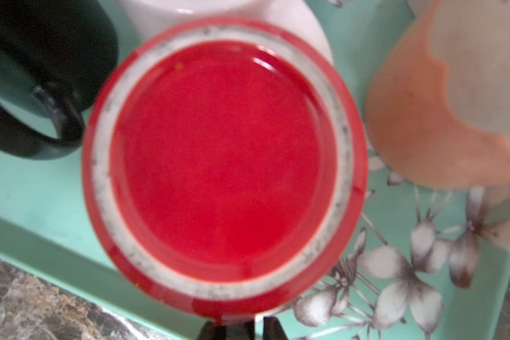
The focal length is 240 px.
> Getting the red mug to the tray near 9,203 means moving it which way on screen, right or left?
Left
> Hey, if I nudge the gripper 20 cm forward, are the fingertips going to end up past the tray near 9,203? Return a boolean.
True
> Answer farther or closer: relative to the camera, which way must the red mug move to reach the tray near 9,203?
Farther
